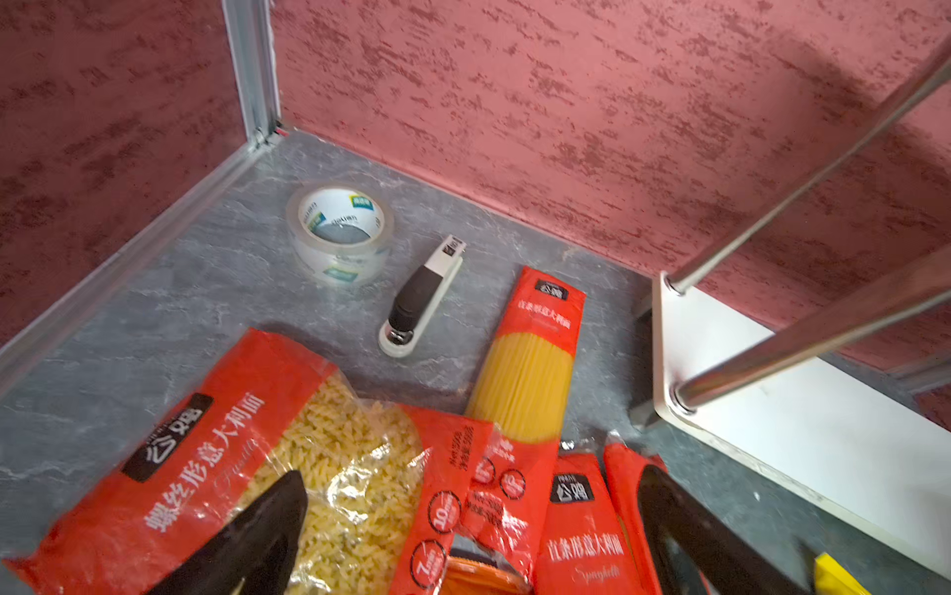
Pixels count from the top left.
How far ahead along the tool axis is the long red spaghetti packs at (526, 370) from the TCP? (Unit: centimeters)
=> 20.0
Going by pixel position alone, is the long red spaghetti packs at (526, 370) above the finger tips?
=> yes
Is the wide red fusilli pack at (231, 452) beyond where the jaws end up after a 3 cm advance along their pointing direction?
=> yes
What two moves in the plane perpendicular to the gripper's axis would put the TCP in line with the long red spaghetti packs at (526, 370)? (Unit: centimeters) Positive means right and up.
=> (5.6, -12.1)
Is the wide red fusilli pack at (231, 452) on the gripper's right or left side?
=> left
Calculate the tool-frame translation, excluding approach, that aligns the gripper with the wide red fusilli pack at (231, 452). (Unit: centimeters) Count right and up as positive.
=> (-14.4, -8.2)
